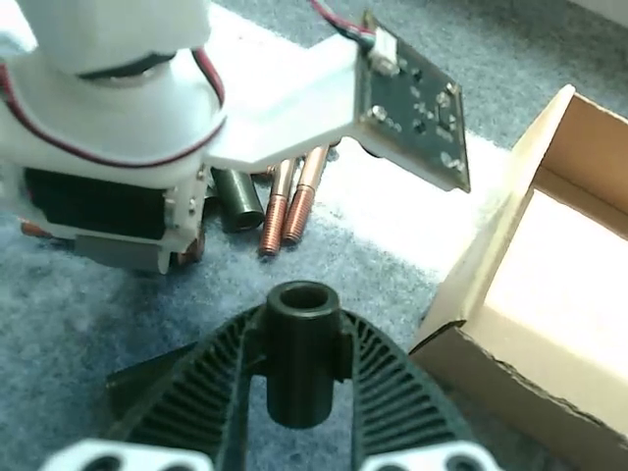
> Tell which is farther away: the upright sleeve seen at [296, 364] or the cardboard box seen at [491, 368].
cardboard box
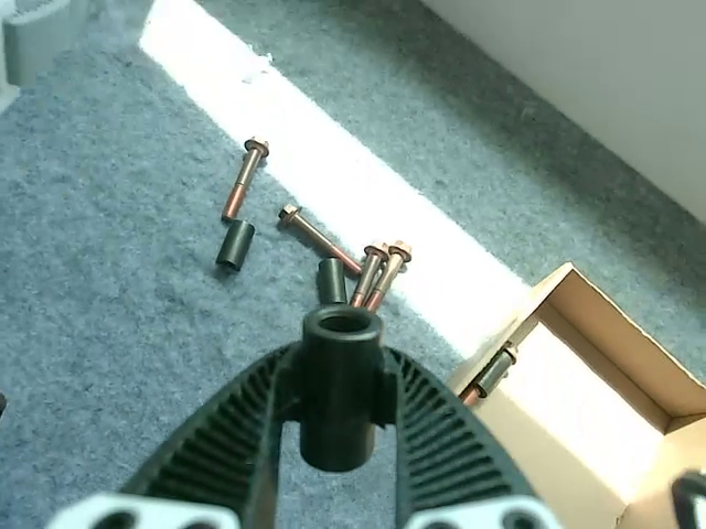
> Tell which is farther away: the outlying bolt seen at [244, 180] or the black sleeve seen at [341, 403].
outlying bolt
